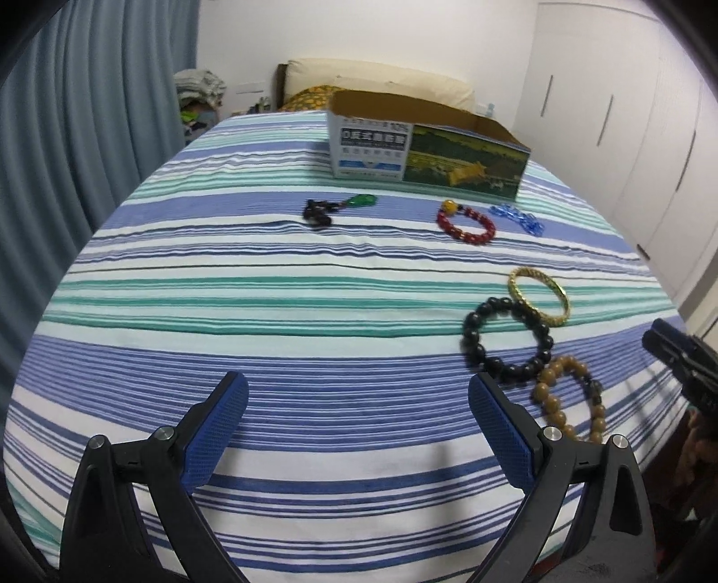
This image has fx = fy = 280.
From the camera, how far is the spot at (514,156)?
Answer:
Roughly 11.7 in.
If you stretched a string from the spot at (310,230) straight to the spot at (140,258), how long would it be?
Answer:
Roughly 6.2 in.
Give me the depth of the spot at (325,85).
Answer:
Roughly 68.0 in.
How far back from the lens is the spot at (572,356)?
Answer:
Roughly 6.1 in.
